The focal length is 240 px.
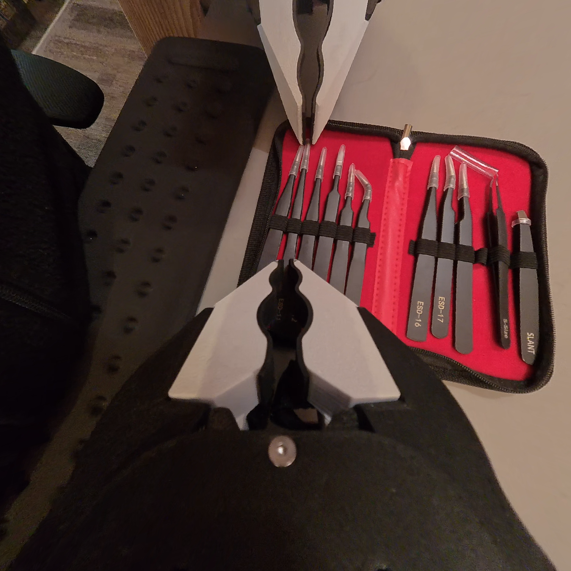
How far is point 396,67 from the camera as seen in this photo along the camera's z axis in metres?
0.195

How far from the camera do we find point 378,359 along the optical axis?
0.243ft

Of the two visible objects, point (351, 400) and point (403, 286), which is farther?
point (403, 286)

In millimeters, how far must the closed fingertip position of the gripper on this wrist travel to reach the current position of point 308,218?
35

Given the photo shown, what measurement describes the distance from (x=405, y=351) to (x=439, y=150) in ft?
0.547

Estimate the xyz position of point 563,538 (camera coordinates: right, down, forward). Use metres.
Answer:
(0.144, 0.132, 0.124)

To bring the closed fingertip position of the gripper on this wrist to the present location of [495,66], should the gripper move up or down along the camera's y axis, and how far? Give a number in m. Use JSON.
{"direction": "up", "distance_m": 0.160}

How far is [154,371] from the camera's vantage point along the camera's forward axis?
69mm

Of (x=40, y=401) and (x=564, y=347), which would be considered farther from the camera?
(x=564, y=347)

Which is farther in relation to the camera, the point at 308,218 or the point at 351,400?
the point at 308,218

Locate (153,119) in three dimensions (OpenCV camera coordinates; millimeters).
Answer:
(-92, -116, 167)

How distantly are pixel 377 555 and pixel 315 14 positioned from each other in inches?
12.76

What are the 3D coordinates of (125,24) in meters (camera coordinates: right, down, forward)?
(-0.850, -1.387, 1.274)

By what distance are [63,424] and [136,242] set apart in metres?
0.104

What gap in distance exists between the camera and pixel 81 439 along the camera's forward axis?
124 mm

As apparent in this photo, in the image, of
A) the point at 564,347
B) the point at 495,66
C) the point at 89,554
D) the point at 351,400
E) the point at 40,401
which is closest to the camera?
the point at 89,554

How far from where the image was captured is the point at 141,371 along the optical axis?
0.227 ft

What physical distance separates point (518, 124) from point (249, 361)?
0.844ft

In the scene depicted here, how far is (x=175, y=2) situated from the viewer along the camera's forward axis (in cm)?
39.4

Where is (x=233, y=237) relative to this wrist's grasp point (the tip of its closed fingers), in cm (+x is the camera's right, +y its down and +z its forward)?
(-3.7, -1.9, 1.6)

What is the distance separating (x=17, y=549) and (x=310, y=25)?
1.291 ft

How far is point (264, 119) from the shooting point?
0.190 meters

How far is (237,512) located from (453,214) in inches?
7.31

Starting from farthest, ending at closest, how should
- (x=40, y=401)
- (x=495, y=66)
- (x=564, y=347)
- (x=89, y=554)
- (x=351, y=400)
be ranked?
1. (x=495, y=66)
2. (x=564, y=347)
3. (x=40, y=401)
4. (x=351, y=400)
5. (x=89, y=554)

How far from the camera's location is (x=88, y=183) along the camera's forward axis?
158 mm

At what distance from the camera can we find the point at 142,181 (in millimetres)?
157

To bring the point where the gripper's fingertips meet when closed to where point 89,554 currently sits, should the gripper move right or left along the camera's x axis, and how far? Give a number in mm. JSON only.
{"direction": "left", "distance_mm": 31}
